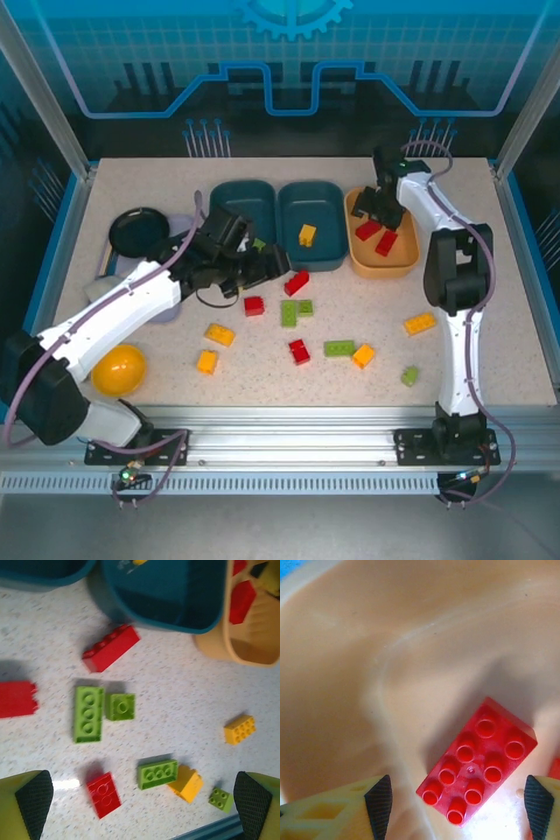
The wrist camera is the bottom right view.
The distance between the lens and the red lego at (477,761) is eleven centimetres.
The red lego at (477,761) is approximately three centimetres in width.
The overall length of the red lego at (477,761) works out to seven centimetres.
